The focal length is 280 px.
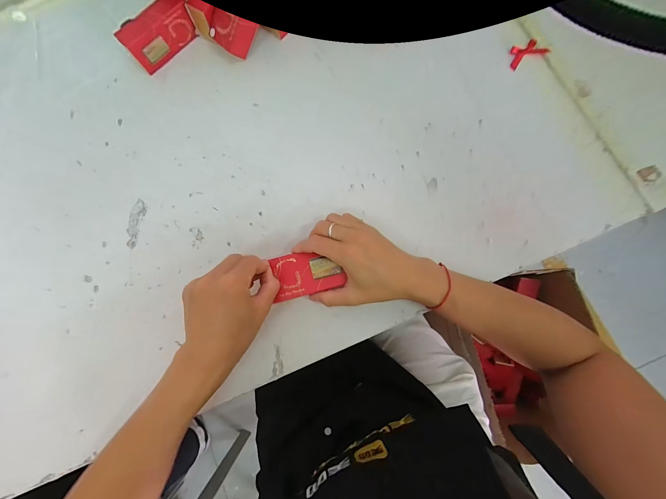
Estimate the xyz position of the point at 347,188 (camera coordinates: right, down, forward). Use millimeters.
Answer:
(19, -81, 374)

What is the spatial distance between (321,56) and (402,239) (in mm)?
300

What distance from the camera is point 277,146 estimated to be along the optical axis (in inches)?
15.49

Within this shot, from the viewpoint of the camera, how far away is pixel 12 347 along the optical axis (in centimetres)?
36.0

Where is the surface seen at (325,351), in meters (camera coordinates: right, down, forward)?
(-0.010, 0.123, 0.341)

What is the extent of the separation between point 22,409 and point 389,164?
55.2 cm

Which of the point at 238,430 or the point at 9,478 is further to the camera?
the point at 238,430

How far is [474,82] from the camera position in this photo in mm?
390

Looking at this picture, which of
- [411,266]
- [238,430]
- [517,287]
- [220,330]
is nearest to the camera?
[220,330]

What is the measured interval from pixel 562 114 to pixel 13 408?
795 millimetres

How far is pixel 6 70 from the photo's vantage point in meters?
0.430

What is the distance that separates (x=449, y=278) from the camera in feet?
0.988

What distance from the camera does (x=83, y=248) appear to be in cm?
37.8

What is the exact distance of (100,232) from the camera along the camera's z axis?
38.2 cm

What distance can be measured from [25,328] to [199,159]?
310 mm

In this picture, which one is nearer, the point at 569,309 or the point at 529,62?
the point at 529,62

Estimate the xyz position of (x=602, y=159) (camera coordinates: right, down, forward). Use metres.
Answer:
(0.347, -0.116, 0.364)

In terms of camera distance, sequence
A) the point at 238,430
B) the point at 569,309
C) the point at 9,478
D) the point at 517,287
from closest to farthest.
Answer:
the point at 9,478 → the point at 569,309 → the point at 517,287 → the point at 238,430

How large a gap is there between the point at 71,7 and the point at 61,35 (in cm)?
5.9

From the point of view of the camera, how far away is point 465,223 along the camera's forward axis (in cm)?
35.9

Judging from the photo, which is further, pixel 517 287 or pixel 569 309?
pixel 517 287

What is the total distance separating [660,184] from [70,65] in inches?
32.91

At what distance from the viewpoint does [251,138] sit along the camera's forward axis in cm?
39.8
